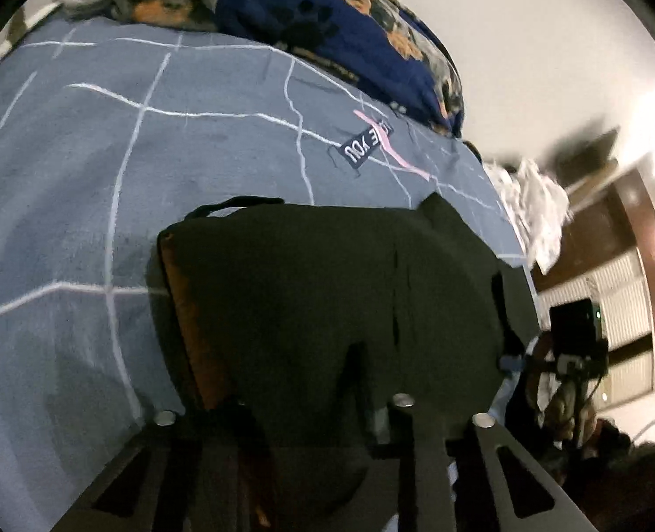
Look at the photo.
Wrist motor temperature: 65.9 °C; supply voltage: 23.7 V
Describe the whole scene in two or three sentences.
A dark folded piece of fabric lies on a bed with grey-blue, white-lined bedding, and black gripper jaws reach in from the bottom edge. A patterned blanket with a paw print is bunched at the top of the view. On the right, another dark device is visible near a crumpled white item and some brown furniture.
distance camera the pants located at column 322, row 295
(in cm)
~10.1cm.
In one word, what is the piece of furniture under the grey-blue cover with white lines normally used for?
Sleeping
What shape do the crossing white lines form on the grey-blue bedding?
They form large, uneven rectangles.
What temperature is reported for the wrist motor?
The wrist motor temperature is 65.9 °C.
